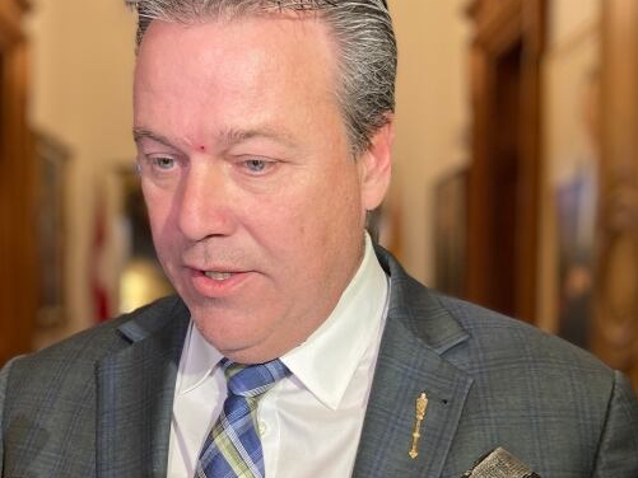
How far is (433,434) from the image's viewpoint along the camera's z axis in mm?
1554

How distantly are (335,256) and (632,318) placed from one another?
2.50 metres

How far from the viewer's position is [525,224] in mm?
5870

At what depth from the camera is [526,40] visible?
586 centimetres

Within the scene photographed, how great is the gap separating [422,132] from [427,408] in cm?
733

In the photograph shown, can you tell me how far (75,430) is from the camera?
65.3 inches

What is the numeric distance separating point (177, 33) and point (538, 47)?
4391 mm

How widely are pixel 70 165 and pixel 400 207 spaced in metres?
2.66

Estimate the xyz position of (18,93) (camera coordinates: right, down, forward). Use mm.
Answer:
(-2020, -981, 7662)

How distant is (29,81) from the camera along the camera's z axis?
801 centimetres

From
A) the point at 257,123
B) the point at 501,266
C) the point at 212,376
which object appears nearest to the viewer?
the point at 257,123

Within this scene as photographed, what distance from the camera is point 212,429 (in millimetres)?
1625

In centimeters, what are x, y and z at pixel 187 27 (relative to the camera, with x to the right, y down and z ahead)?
(-17, -27, 144)

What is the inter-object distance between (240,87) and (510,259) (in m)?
6.00

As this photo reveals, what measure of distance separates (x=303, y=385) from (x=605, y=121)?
2.80m

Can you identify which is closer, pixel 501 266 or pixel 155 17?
pixel 155 17

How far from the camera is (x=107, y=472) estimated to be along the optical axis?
62.9 inches

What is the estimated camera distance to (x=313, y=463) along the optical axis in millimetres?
1604

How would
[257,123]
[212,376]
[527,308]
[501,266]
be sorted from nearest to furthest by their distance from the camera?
1. [257,123]
2. [212,376]
3. [527,308]
4. [501,266]

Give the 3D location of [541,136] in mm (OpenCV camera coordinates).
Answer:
(1082, -498, 5641)

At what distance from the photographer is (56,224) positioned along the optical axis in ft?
28.6

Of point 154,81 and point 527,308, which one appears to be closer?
point 154,81

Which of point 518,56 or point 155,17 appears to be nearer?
point 155,17
